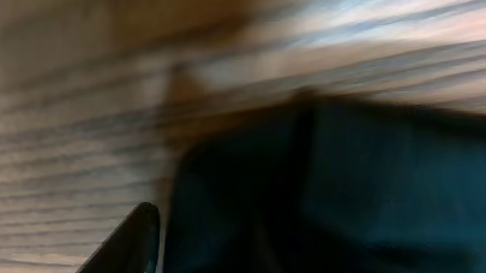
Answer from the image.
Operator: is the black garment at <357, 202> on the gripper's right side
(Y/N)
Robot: Y
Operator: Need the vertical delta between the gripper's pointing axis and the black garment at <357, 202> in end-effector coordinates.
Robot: up 0.3 centimeters
